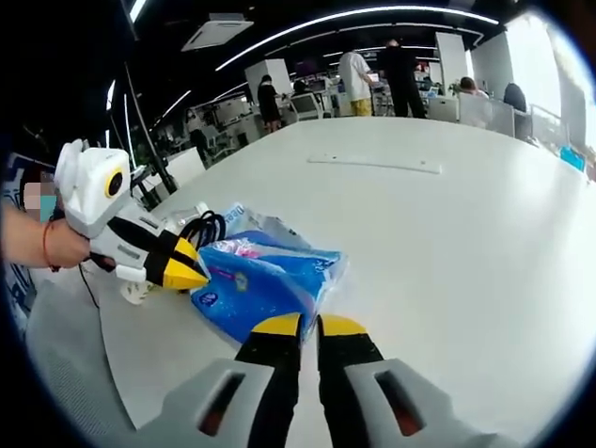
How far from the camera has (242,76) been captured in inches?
178.20

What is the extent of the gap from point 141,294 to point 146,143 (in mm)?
619

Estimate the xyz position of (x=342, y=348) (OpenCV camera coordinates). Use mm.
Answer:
(18, 52, 69)

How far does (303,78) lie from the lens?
9.677ft

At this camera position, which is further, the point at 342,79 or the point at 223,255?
the point at 342,79

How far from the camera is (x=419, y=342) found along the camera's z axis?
114 millimetres

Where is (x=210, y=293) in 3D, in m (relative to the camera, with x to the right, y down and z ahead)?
(-0.086, 0.067, 0.172)

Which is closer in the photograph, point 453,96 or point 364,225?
point 364,225

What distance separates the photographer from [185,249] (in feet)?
0.600

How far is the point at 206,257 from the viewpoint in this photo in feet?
0.587

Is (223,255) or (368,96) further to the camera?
(368,96)

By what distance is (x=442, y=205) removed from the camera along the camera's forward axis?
0.226 m

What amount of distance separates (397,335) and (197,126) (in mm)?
5908

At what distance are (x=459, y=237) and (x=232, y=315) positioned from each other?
255 millimetres

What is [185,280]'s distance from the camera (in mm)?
161

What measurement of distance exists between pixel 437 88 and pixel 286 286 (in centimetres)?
560.2

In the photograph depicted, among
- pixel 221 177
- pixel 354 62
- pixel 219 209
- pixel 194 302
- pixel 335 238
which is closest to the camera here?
pixel 194 302

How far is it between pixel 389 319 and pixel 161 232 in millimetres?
237

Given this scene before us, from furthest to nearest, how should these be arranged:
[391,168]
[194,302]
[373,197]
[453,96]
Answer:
[453,96]
[391,168]
[373,197]
[194,302]

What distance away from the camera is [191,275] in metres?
0.167

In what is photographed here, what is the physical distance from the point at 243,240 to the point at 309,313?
0.124 m

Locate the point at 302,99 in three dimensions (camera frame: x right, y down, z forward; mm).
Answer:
(45, -1858, 2542)

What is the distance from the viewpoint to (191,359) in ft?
0.472
